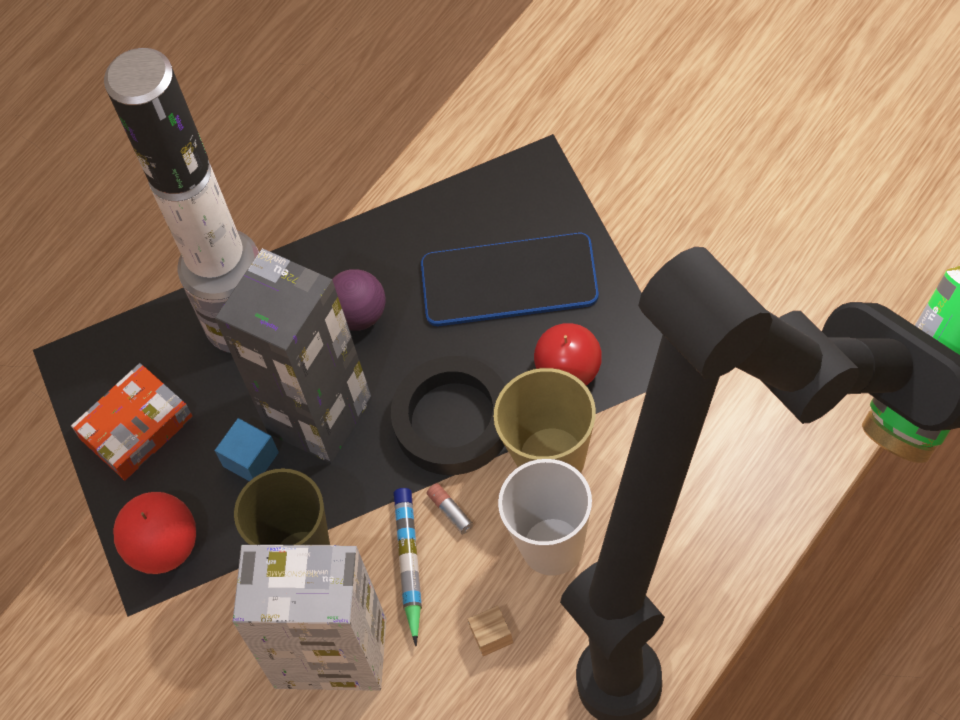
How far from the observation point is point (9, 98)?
115.82 inches

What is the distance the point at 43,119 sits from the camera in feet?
9.567

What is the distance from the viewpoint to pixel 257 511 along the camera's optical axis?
5.217 ft

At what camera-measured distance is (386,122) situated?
2.850 metres

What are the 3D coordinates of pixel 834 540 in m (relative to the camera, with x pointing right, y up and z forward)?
(0.467, -0.238, 2.468)

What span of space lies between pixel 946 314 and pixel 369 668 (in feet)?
1.769

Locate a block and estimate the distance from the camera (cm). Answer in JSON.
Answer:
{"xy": [490, 630], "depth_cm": 156.9}

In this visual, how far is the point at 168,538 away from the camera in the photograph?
5.256 feet

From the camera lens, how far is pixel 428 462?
165.1 cm

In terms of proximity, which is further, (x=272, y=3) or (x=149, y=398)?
(x=272, y=3)

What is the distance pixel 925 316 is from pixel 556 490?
34.3cm

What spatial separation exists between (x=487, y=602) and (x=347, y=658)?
0.506 ft

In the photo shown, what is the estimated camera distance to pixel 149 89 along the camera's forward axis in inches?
56.06

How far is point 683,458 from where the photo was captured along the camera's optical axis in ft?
3.932

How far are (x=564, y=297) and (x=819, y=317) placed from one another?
23.3 cm

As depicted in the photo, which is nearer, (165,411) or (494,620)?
(494,620)

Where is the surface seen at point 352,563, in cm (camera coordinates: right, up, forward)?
(-9.9, -15.8, 145.5)

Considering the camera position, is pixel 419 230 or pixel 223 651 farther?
pixel 419 230
